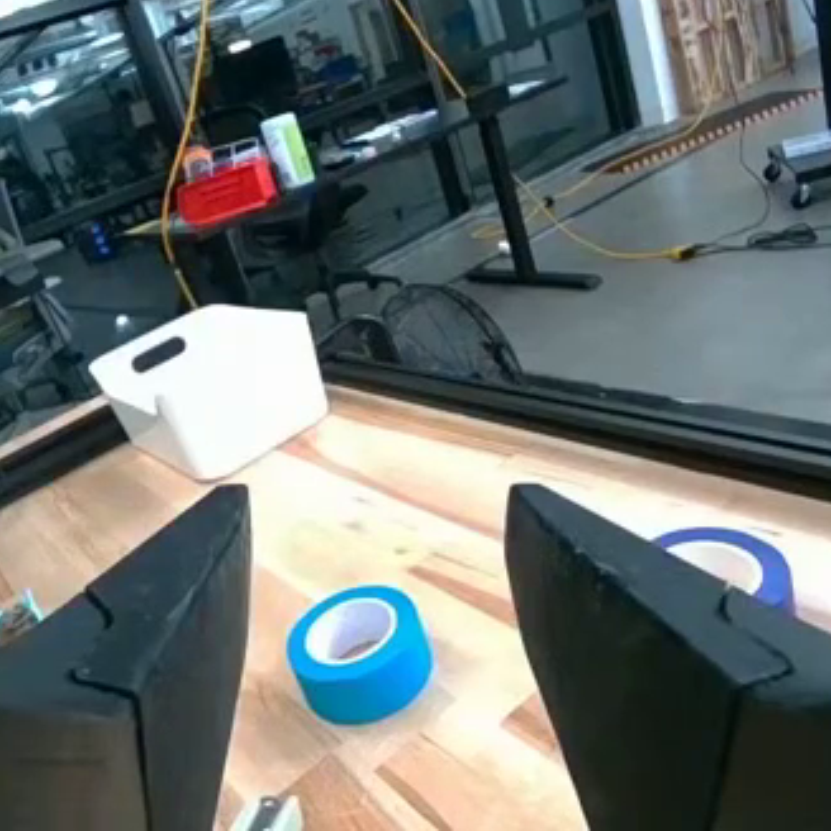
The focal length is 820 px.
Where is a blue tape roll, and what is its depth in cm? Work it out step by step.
Position in the image: (355, 644)
Opposite edges: (299, 684), (421, 628)
Span in pixels = sqrt((421 - 299)^2 + (684 - 628)^2) = 134 px
Real span ≈ 5.7 cm
Distance = focal length * real span / span in pixels = 820 * 5.7 / 134 = 34.9 cm
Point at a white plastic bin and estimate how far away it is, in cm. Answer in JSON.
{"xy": [214, 388], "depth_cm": 59.5}
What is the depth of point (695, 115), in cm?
511.6
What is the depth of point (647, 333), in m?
2.66
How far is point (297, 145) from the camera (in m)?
2.48
